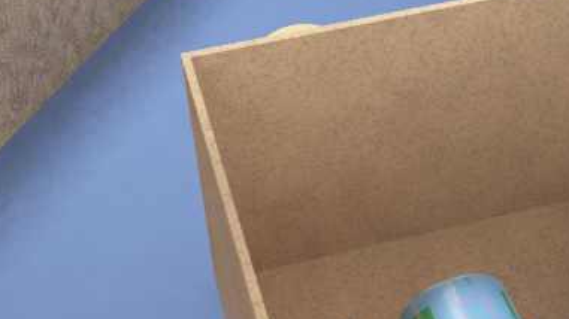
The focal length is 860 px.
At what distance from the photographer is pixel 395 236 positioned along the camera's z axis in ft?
2.127

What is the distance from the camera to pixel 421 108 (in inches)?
21.65

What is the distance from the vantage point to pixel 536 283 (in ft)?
2.045

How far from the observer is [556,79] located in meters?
0.564
